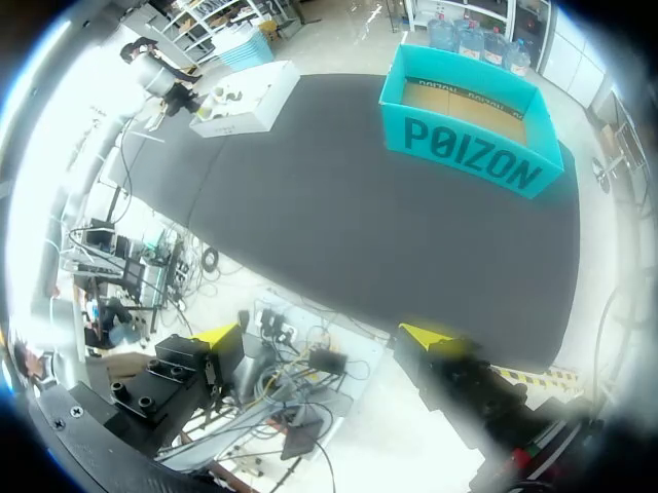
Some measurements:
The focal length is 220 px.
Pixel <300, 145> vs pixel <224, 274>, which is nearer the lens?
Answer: The nearer one is pixel <300, 145>.
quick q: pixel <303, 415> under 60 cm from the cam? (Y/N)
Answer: N.
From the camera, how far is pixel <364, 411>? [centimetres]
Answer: The camera is 96.0 cm from pixel <364, 411>.
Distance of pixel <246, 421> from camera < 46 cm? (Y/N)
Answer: N.
